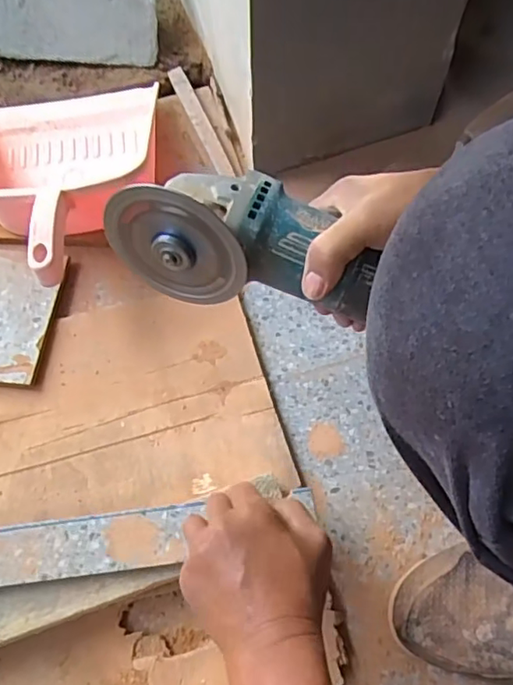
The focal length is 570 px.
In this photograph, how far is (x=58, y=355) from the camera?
0.602m

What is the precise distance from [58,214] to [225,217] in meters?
0.256

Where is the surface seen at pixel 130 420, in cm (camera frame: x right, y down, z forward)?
(-12.6, 8.1, 56.7)

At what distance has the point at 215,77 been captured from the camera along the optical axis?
757mm

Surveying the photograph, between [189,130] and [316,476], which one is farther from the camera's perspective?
[189,130]

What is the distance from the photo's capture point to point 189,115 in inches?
29.07

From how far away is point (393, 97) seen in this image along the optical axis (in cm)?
68.0

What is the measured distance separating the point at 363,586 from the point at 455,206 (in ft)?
1.385

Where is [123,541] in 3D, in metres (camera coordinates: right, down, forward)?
(-0.112, 0.169, 0.467)

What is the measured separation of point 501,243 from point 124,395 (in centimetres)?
48.2

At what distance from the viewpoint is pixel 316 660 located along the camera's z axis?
0.318m

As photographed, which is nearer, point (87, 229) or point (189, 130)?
point (87, 229)

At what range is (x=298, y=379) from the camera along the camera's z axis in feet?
1.937

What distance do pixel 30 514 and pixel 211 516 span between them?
9.11 inches

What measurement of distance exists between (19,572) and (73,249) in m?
0.363

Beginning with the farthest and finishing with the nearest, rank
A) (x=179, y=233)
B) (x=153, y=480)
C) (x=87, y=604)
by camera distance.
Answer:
(x=153, y=480) → (x=87, y=604) → (x=179, y=233)

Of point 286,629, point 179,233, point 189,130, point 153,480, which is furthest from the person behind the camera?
point 189,130

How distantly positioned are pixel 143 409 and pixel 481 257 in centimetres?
46.3

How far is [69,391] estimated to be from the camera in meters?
0.585

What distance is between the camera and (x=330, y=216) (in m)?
0.419

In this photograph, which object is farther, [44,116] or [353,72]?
[44,116]

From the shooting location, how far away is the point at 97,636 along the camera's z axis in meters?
0.476

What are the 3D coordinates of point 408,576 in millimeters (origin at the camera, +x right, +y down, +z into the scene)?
(131, 203, 475)
